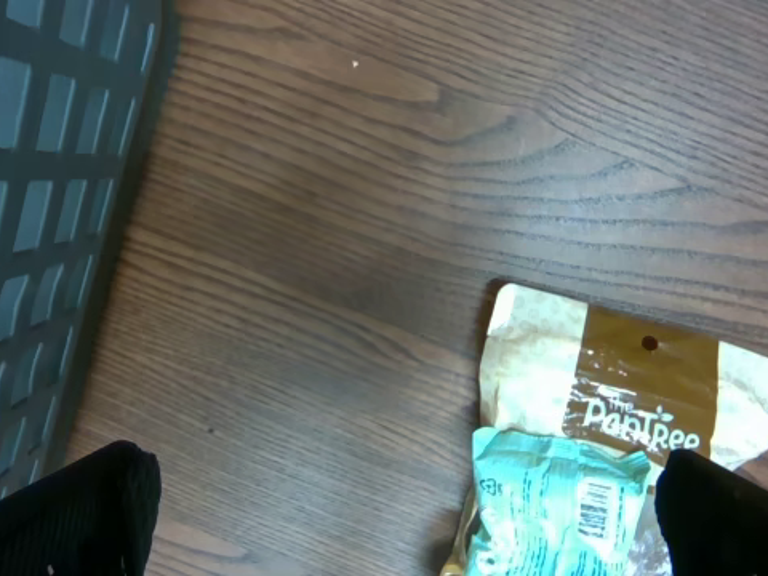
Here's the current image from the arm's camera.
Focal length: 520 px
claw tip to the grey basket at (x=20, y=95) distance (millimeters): 153
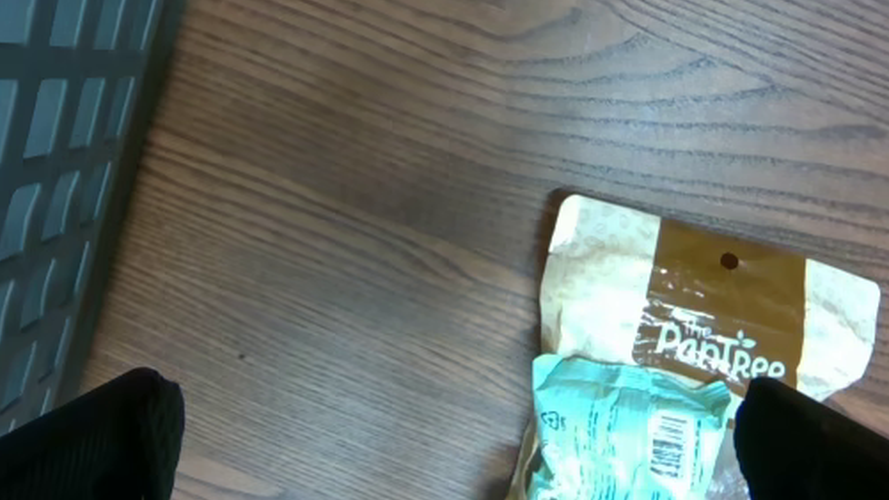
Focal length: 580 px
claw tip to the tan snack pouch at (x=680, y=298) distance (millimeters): 178
